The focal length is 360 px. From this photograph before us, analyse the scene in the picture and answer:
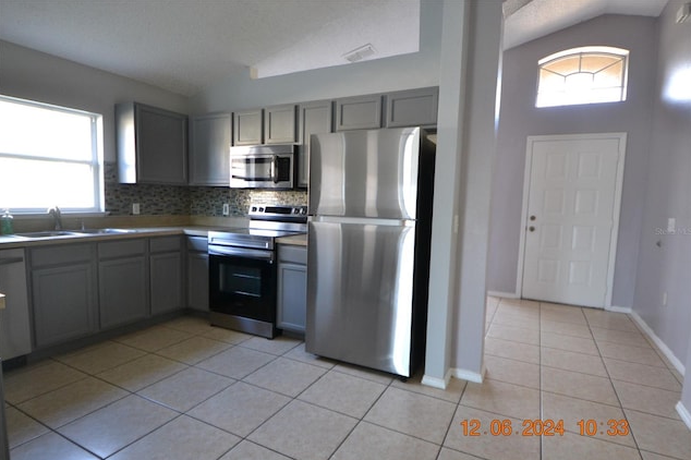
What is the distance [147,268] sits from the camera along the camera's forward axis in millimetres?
3170

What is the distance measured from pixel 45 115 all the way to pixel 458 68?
3.41 m

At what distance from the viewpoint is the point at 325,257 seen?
257cm

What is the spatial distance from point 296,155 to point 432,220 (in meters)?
1.56

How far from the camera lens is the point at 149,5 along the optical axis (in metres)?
2.70

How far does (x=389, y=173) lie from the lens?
90.9 inches

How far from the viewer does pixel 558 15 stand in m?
3.75

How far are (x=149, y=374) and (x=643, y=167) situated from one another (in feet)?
16.4

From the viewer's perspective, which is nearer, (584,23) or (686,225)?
(686,225)

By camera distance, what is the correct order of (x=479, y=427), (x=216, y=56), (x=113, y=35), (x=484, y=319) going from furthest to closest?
(x=216, y=56) → (x=113, y=35) → (x=484, y=319) → (x=479, y=427)

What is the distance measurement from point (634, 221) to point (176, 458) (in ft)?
15.4

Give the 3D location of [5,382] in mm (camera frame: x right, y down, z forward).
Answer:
(-2147, 961, 2254)

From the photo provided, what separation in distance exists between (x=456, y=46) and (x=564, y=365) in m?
2.41

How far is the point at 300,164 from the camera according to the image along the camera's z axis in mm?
3365

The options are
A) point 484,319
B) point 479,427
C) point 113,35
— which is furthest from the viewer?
point 113,35

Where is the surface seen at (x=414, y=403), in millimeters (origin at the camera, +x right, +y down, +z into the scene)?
(412, 1037, 2128)

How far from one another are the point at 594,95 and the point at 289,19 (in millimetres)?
3476

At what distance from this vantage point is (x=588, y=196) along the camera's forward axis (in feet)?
13.5

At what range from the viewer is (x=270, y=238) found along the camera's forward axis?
9.73 feet

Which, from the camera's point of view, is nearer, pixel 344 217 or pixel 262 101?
pixel 344 217

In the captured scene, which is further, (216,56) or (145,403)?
(216,56)

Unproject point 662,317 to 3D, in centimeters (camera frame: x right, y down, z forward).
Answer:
(271, 75, 305)

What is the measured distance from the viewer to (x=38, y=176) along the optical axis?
3.07 metres
